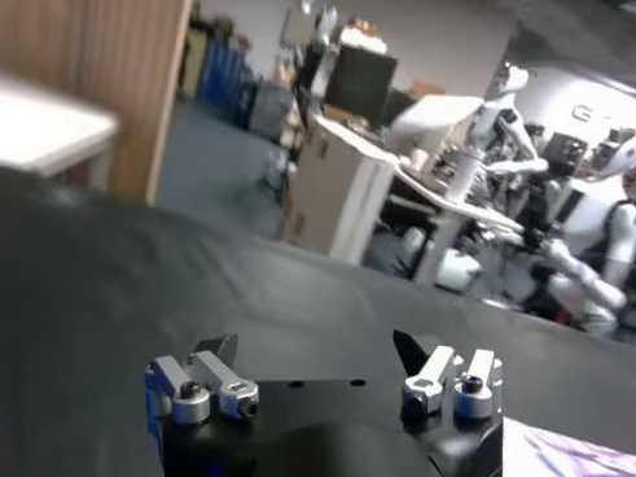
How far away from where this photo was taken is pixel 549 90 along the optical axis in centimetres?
589.3

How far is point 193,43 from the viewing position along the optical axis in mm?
6105

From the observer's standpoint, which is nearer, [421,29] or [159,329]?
[159,329]

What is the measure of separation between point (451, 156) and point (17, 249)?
121.79 inches

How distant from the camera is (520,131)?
9.091 feet

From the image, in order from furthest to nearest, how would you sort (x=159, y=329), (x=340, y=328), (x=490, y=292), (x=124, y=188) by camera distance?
(x=490, y=292)
(x=124, y=188)
(x=340, y=328)
(x=159, y=329)

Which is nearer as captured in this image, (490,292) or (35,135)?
(35,135)

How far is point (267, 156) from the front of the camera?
199.17 inches

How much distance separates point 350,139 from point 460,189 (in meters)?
0.422

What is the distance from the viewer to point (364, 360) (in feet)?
1.407

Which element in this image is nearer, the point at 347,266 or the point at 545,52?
the point at 347,266

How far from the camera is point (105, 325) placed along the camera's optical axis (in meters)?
0.342

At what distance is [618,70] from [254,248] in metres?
6.691

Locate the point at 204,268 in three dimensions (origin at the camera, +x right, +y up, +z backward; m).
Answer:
(-0.131, -0.035, -0.481)

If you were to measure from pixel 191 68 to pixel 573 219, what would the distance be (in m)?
5.752

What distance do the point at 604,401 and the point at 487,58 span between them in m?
6.627

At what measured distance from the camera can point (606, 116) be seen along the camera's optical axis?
5687 mm

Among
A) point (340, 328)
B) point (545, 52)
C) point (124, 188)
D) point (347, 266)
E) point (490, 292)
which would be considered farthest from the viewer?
point (545, 52)

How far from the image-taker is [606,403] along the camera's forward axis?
0.533 metres

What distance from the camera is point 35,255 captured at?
0.390 m

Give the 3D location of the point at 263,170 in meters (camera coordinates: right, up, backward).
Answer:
(-0.525, 0.646, -4.043)

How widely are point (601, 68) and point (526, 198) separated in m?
2.494

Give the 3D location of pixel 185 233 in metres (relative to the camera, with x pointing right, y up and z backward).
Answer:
(-0.171, 0.006, -0.543)
